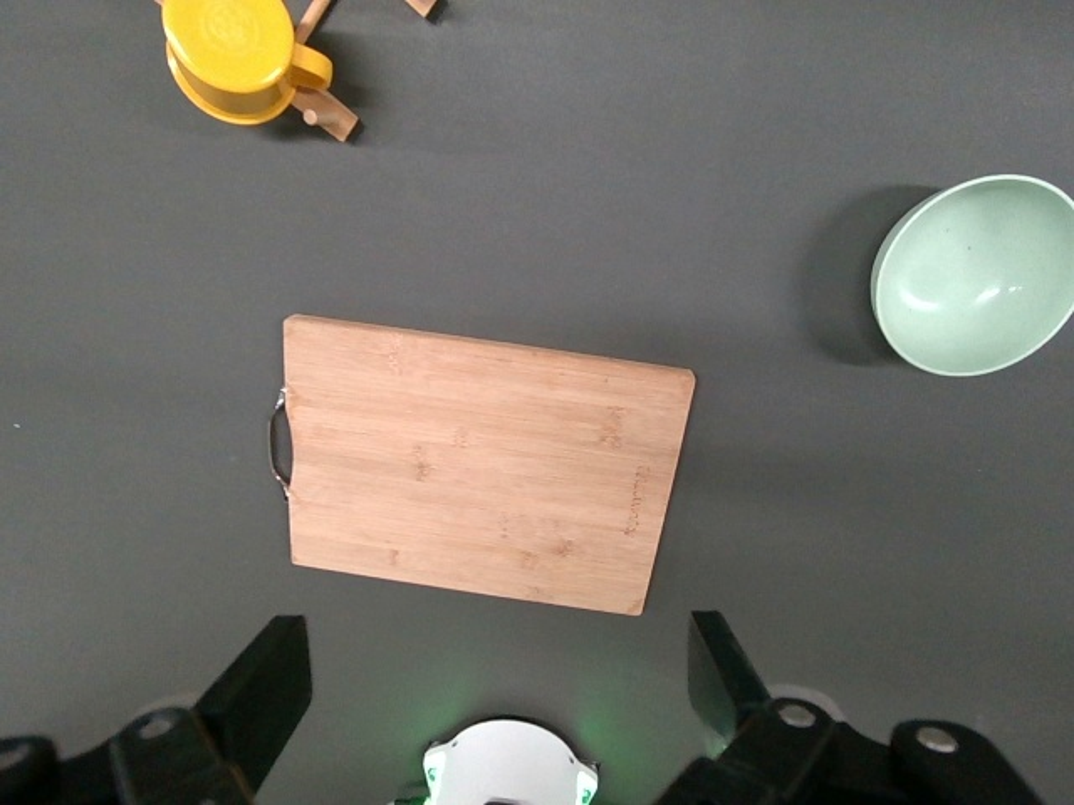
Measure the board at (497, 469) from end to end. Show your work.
Physical size ≈ 32.8 cm
Edges: (291, 439), (669, 494)
Apparent size = √((669 - 291)² + (494 - 439)²) = 382 px
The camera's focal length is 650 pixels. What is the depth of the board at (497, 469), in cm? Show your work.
Distance from the camera = focal length · physical size / apparent size = 650 · 32.8 / 382 = 55.8 cm
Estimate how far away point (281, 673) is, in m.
0.135
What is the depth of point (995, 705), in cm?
62.8
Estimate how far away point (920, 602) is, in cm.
59.1
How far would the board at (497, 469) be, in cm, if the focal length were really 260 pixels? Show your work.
Distance from the camera = focal length · physical size / apparent size = 260 · 32.8 / 382 = 22.3 cm
